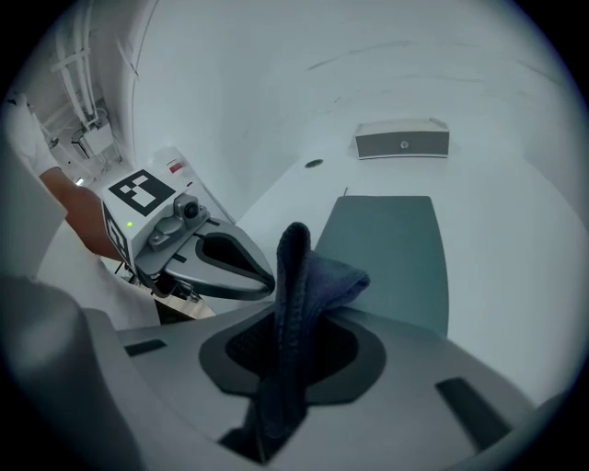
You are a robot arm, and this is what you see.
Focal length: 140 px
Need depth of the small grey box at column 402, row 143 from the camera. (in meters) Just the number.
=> 0.243
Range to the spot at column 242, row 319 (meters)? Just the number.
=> 0.073
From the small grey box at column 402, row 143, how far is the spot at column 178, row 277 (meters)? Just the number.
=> 0.464
